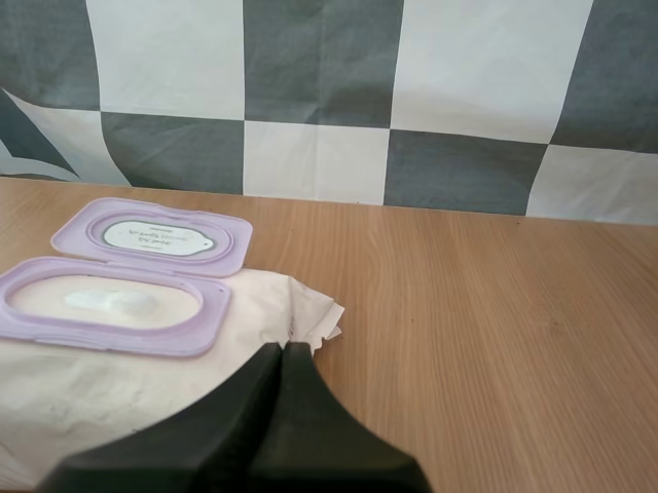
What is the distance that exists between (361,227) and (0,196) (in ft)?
1.251

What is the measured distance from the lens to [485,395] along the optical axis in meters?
0.243

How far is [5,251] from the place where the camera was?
1.128 ft

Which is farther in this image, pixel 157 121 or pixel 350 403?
pixel 157 121

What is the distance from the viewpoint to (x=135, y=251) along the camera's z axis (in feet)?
0.776

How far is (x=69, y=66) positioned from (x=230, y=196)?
0.211m

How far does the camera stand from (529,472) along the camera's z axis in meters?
0.205

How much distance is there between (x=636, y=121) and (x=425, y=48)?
20.7 cm

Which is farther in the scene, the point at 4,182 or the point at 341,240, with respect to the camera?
the point at 4,182

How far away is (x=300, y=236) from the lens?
1.250ft

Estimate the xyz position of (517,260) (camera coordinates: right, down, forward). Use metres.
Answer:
(0.170, 0.009, 0.362)

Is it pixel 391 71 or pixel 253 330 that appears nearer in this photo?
pixel 253 330

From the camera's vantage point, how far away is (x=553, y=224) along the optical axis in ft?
1.379

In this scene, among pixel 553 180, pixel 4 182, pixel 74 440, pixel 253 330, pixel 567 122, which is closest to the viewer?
pixel 74 440

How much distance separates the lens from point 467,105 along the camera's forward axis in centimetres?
38.6

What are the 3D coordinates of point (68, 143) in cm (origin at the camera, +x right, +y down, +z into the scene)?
(-30.0, -12.2, 44.9)

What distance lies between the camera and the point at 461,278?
0.338 m

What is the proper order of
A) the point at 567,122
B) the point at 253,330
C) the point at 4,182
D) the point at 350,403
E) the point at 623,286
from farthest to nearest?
1. the point at 4,182
2. the point at 567,122
3. the point at 623,286
4. the point at 350,403
5. the point at 253,330

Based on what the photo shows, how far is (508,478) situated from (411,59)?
0.348 m

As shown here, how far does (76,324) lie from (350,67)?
331mm

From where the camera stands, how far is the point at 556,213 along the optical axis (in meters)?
0.427

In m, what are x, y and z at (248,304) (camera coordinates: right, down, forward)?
(-0.044, 0.028, 0.210)

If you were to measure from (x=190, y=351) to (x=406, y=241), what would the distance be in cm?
25.1
